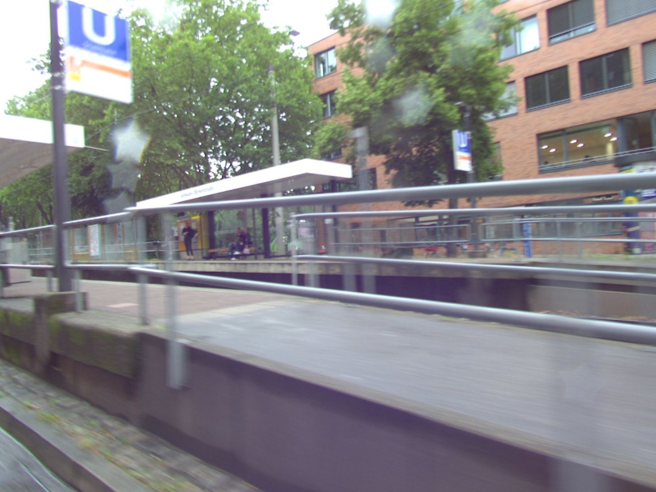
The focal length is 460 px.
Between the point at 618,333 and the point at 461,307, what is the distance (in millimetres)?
3691

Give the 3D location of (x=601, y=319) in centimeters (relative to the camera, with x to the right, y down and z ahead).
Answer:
(482, 126, 844)

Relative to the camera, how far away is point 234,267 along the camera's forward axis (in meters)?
16.0

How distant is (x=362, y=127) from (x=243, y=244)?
14223mm

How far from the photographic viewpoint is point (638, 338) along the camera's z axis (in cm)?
674

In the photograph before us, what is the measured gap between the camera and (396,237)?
13.9 m

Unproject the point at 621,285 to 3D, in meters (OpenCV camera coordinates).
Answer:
(5.69, 0.74, 9.27)

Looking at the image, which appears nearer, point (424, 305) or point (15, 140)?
point (15, 140)

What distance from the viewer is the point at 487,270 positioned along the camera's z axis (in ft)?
34.0

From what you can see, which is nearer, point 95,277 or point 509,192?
point 95,277

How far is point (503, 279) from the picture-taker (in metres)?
10.8

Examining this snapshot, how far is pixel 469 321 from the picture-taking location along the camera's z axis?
27.4 feet

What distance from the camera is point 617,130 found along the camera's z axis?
2393 cm

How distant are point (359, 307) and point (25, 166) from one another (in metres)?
8.60

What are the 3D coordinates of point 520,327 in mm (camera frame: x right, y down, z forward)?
(3174, 1308, 7815)

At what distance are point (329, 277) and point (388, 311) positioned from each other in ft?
11.6

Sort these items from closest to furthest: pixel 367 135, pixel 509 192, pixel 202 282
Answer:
pixel 367 135
pixel 202 282
pixel 509 192

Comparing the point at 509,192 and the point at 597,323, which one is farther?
the point at 509,192

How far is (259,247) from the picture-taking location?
18.0 meters

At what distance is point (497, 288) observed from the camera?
1093cm

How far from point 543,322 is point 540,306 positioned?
1210mm

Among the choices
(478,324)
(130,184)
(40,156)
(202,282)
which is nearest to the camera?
(478,324)

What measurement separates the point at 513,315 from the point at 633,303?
82.9 inches
